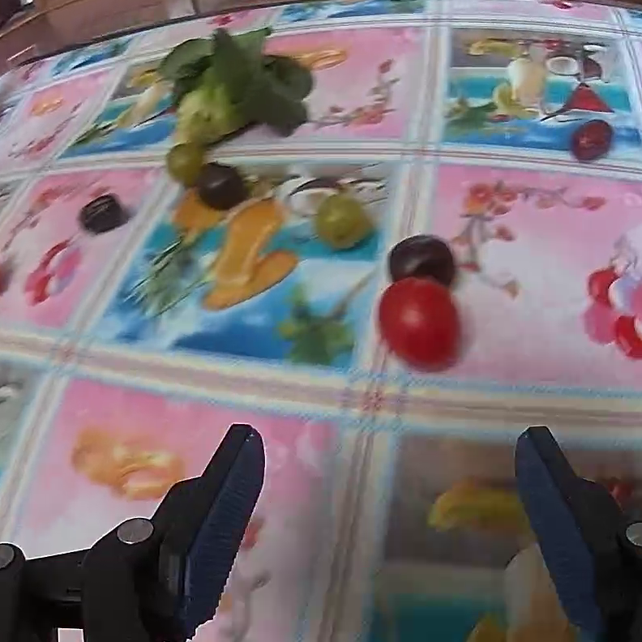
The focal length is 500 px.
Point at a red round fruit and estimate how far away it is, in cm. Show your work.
Position in the image: (417, 310)
Edges: (418, 277), (418, 369)
Span in the image = 369 - 277 = 92 px
Real span ≈ 3.2 cm
Distance from the camera = focal length × real span / span in the image = 500 × 3.2 / 92 = 17.4 cm
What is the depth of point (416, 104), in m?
0.29
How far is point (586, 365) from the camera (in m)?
0.17
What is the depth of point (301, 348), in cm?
19.0
